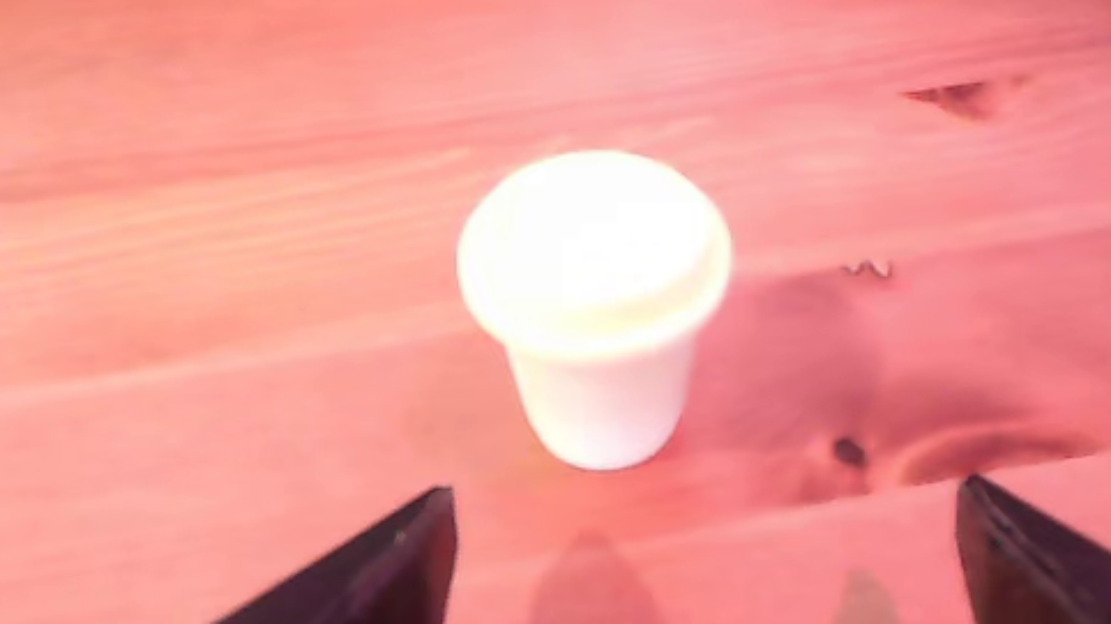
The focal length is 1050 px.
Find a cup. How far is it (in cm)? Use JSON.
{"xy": [593, 256], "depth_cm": 13.7}
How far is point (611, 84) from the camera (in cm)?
23.1
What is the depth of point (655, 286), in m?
0.133
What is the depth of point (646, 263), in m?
0.136
